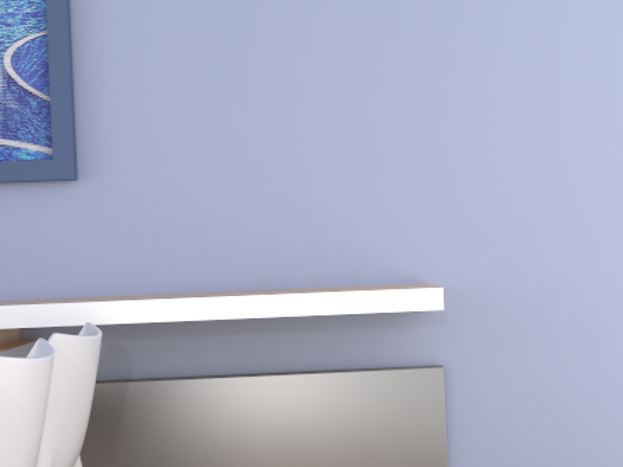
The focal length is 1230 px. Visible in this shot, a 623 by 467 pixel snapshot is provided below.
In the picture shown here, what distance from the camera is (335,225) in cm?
379

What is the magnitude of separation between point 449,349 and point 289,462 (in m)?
0.60

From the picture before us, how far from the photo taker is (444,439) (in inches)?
146

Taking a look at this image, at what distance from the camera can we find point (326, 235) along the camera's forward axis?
3795mm

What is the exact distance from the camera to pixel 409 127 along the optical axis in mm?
3800

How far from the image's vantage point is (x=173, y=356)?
3.79 metres

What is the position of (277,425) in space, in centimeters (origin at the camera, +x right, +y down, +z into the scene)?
(-10, 58, 371)

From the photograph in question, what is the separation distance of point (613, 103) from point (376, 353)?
1.08 metres

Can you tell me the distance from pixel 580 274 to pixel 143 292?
1348 mm

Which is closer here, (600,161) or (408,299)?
(408,299)

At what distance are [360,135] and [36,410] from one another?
5.57 ft

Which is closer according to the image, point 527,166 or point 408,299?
point 408,299

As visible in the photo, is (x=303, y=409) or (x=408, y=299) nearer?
(x=408, y=299)

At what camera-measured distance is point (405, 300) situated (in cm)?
333

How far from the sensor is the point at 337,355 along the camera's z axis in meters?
3.79

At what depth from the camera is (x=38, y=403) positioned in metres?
2.38

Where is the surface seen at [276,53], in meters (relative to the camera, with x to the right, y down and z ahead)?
(-0.11, -0.55, 3.80)

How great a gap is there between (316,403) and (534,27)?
1341 millimetres

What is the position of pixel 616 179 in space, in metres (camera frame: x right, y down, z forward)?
(0.95, -0.17, 3.80)

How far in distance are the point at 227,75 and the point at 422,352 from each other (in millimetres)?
1036

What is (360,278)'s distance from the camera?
12.4 ft
